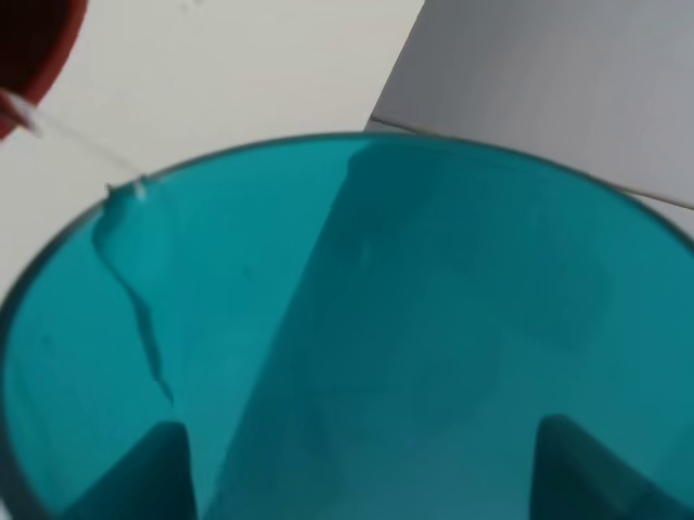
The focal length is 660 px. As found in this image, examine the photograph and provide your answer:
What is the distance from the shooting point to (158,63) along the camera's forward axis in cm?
26.1

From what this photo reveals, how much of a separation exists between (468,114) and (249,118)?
328mm

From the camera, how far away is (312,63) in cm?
35.2

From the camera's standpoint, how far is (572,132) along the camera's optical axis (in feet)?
1.831

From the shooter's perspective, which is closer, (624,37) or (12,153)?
(12,153)

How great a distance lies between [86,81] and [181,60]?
0.047m

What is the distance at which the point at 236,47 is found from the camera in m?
0.297

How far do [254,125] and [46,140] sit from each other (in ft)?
0.383

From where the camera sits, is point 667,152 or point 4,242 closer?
point 4,242

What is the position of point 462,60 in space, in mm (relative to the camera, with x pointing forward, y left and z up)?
(608, -103, 184)

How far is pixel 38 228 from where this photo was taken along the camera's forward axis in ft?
0.780

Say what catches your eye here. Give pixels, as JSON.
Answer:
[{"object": "teal cup", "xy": [347, 326]}]

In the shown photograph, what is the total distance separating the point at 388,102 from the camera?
636 mm

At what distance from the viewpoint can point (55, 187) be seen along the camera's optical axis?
0.238m

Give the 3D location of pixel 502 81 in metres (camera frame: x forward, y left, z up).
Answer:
(0.590, -0.136, 0.160)

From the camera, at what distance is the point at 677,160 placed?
0.515 metres

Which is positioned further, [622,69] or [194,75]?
[622,69]
